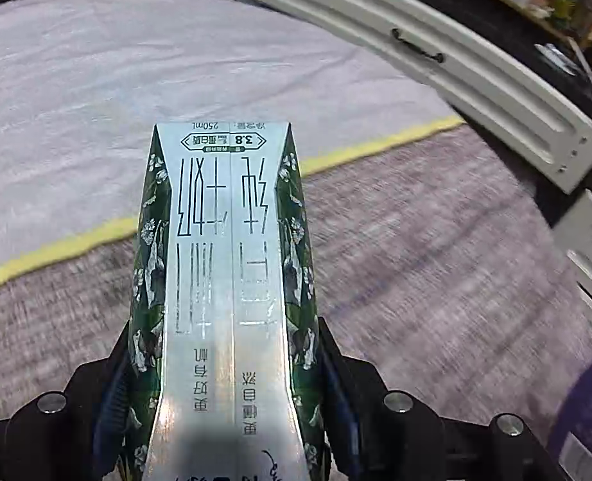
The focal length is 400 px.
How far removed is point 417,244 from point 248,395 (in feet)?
0.506

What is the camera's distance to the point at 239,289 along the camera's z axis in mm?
98

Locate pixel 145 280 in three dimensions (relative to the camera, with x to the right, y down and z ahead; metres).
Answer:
(-0.039, 0.011, 0.098)

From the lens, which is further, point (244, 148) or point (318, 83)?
point (318, 83)

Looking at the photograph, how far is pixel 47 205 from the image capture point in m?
0.169

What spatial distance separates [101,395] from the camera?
0.250 feet

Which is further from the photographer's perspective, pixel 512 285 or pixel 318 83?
pixel 318 83

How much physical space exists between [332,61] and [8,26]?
0.308 m

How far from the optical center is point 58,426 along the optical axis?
0.063m

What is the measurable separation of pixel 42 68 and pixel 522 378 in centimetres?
37.8

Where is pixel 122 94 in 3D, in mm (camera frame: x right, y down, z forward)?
(-112, -98, 231)

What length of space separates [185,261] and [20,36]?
32.0 cm

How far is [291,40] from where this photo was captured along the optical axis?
32.6 cm

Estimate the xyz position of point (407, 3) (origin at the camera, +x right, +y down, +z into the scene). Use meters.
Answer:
(0.200, -0.382, 0.552)

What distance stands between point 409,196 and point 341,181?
45mm

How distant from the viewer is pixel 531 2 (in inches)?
22.28

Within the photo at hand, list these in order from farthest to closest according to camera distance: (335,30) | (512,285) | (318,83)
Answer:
(335,30) > (318,83) > (512,285)

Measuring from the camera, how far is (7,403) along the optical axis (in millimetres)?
114

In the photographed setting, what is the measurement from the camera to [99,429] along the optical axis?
0.069m

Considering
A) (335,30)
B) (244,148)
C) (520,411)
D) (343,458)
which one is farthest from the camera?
(335,30)

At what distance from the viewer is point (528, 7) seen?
0.571 metres
